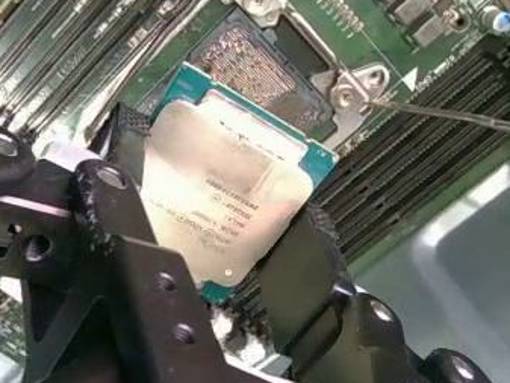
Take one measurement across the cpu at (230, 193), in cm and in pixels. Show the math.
Physical size ≈ 4.3 cm
Edge pixels: (147, 134), (283, 230)
Size in the image = √((283 − 147)² + (230 − 134)²) = 166 px
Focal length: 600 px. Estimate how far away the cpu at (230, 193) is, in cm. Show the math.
Distance from the camera = focal length × physical size / size in the image = 600 × 4.3 / 166 = 15.5 cm
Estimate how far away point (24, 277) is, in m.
0.109
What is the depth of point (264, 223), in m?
0.154
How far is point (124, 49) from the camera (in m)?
0.204
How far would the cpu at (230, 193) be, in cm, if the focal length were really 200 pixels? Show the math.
Distance from the camera = focal length × physical size / size in the image = 200 × 4.3 / 166 = 5.2 cm
